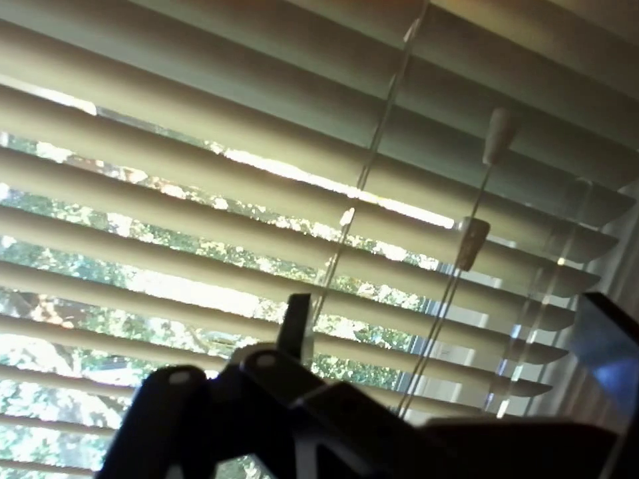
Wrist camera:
I'm wondering how far the surface at <540, 127> is from the blinds located at <124, 156>.
A: 172 mm
B: 269 mm
A
Does the surface at <303, 326> appear closer to the camera than the surface at <276, 211> in this picture?
A: No
B: Yes
B
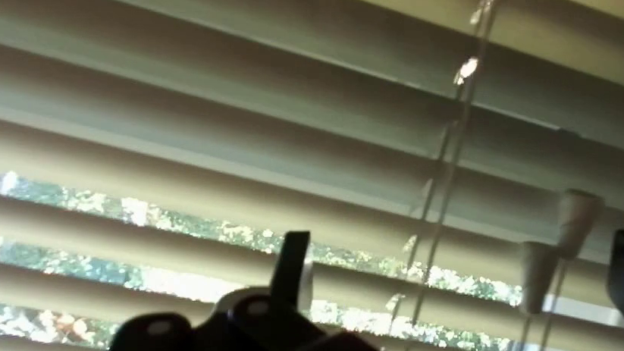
I'm wondering how far the blinds located at <211, 87> is from the surface at <577, 289>.
A: 611 mm
B: 142 mm
C: 295 mm
D: 69 mm
B
